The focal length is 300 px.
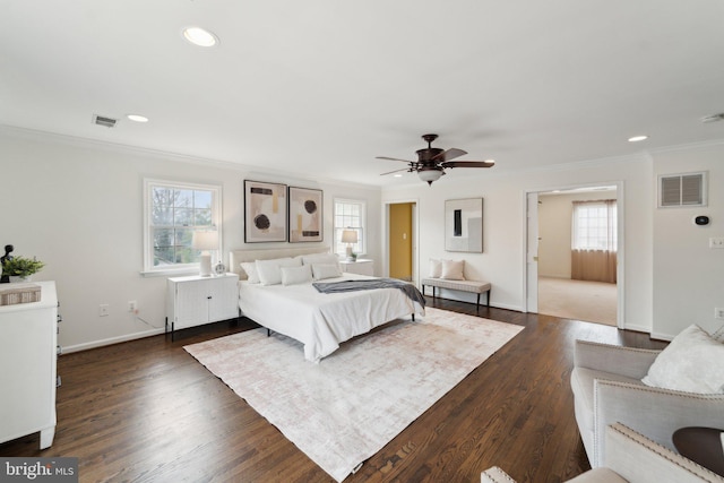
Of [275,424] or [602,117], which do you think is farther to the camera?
[602,117]

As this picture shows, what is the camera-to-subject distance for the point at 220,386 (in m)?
2.66

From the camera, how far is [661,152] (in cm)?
378

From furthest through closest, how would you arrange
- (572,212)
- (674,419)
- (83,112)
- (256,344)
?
(572,212), (256,344), (83,112), (674,419)

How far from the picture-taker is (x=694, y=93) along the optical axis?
228 centimetres

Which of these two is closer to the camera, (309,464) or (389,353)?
(309,464)

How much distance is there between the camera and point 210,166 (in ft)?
14.5

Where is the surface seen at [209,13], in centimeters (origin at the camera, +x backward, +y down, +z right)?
(-145, -111, -74)

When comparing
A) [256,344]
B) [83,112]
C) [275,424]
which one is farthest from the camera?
[256,344]

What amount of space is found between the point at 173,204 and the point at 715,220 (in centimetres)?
679

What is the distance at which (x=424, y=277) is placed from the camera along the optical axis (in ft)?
20.9

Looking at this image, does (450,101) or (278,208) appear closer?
(450,101)

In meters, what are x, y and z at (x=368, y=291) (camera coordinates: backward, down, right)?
(-3.86, 0.64, 0.08)

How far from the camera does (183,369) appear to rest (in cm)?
299

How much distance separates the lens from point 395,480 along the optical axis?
1.65 meters

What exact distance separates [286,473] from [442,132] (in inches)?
124

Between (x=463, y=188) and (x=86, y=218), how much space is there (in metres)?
5.70

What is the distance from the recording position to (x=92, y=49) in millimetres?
1728

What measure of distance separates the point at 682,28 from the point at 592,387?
2.00 metres

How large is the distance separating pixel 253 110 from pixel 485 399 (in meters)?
3.16

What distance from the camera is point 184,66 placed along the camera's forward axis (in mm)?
1910

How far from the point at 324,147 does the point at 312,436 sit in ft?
10.1

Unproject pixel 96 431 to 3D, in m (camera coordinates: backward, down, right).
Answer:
(-2.05, 1.31, -1.82)
